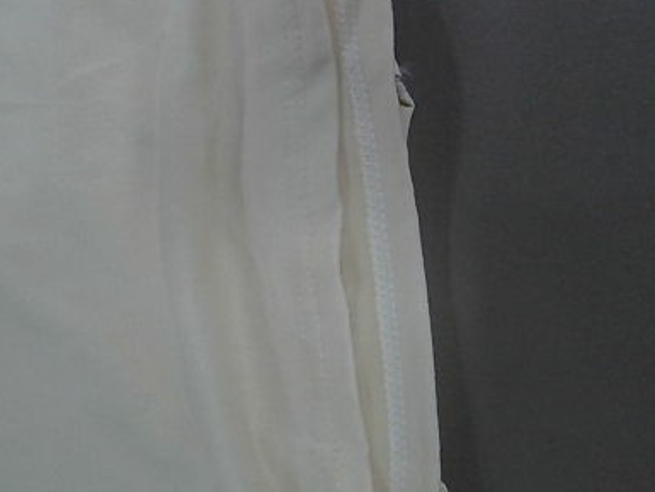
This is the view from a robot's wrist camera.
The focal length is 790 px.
I want to know how far the surface at (58, 354) is from the camera.
[1] 494 millimetres [2] 323 millimetres
[2] 323 millimetres
From where this photo was taken, how far away is the surface at (329, 79)?
[1] 193 millimetres [2] 279 millimetres
[2] 279 millimetres
depth of the surface at (230, 280)
[1] 295 millimetres [2] 165 millimetres [3] 527 millimetres
[1] 295 millimetres
From this vantage point, how far off is the surface at (434, 360)?
[1] 283 millimetres [2] 135 millimetres [3] 591 millimetres [4] 1234 millimetres
[1] 283 millimetres
Where along the depth axis is the surface at (591, 9), counting from the camera?
[1] 261 millimetres [2] 128 millimetres
[1] 261 millimetres
What's the straight distance from the surface at (230, 280) over to the surface at (104, 451)?
[1] 59 millimetres [2] 141 millimetres [3] 218 millimetres [4] 92 millimetres
[4] 92 millimetres
Compute the depth of the surface at (133, 152) in camera coordinates.
[1] 466 millimetres [2] 308 millimetres
[2] 308 millimetres
